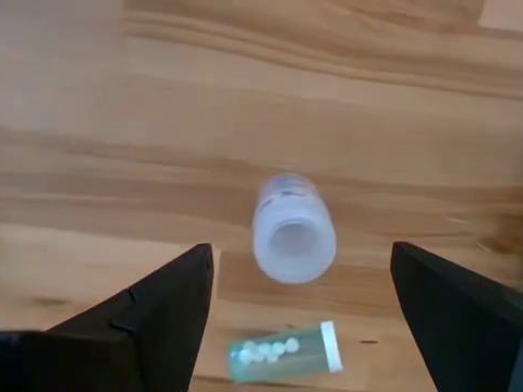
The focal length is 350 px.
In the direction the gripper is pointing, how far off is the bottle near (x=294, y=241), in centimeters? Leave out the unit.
2.1
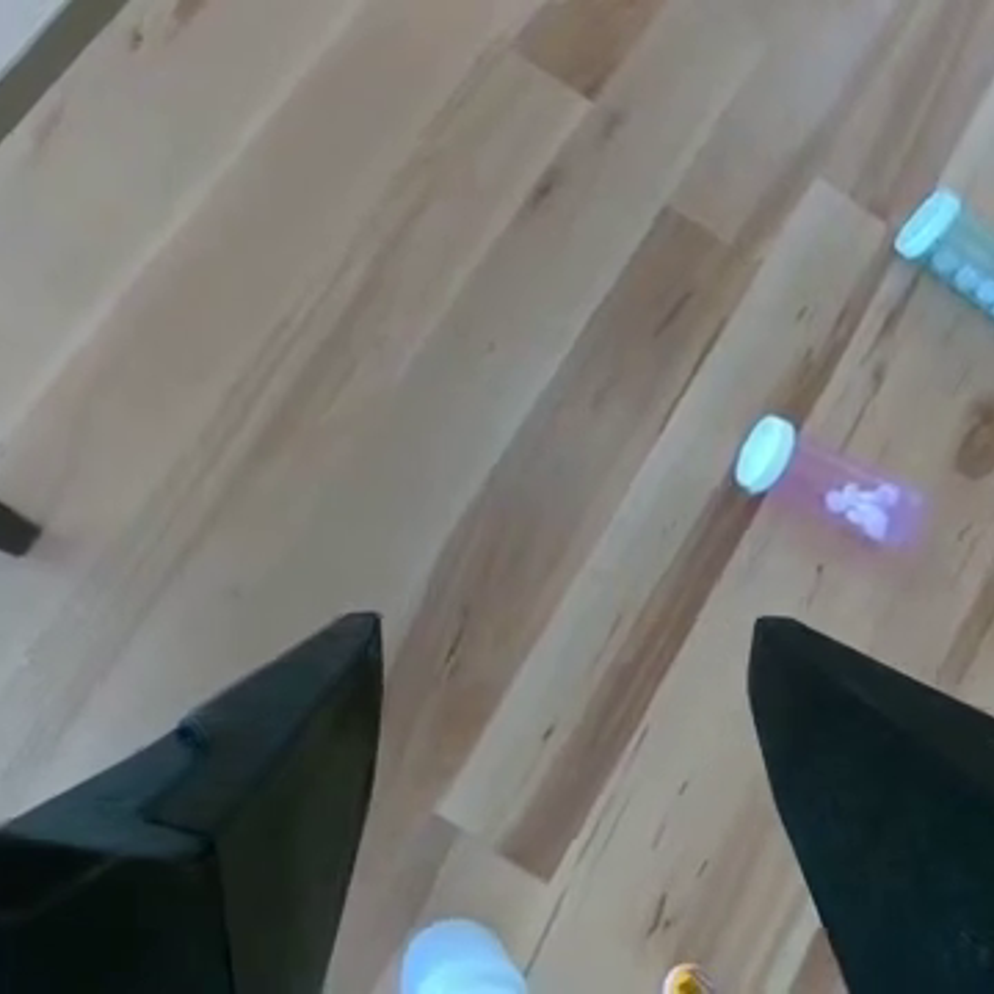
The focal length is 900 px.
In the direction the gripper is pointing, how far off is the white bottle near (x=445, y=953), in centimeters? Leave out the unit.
11.2
